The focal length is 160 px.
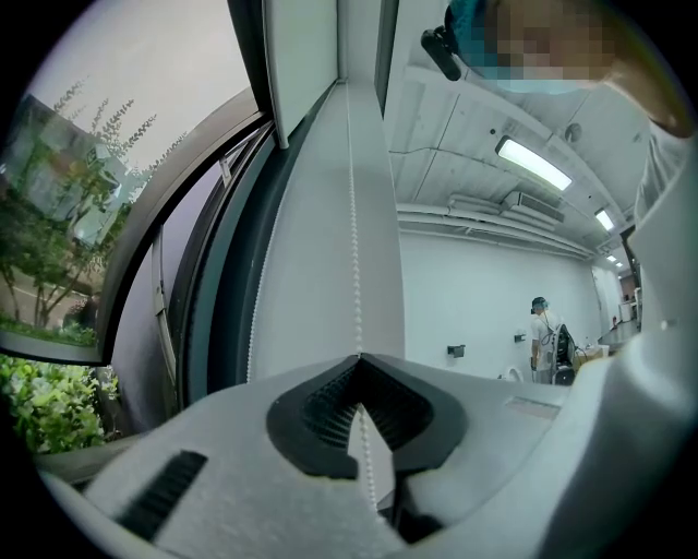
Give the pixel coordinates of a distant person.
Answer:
[545, 341]

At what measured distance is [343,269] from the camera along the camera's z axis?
25.4 centimetres

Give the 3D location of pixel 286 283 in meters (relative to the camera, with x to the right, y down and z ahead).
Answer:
(-0.103, 0.008, 0.246)

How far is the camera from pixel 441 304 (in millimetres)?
1744

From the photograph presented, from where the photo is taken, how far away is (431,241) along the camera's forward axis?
77.67 inches

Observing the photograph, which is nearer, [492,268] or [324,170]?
[324,170]

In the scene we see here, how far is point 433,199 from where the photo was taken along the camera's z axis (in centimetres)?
179.9

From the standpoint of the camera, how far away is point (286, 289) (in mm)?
243

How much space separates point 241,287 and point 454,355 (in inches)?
77.78

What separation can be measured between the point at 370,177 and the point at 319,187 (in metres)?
0.111

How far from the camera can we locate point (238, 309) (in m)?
0.196

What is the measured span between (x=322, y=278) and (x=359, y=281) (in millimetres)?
57

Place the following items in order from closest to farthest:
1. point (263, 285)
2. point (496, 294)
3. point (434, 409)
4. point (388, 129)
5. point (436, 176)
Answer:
point (434, 409) < point (263, 285) < point (388, 129) < point (436, 176) < point (496, 294)

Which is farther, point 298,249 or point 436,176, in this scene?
point 436,176

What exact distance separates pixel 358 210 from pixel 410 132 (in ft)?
4.848

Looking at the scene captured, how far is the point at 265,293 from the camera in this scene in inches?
9.44

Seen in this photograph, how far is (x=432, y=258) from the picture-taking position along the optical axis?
190.7cm

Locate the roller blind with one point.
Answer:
[303, 55]

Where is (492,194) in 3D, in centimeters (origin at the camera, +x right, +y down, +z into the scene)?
(173.4, -103.7, 153.9)
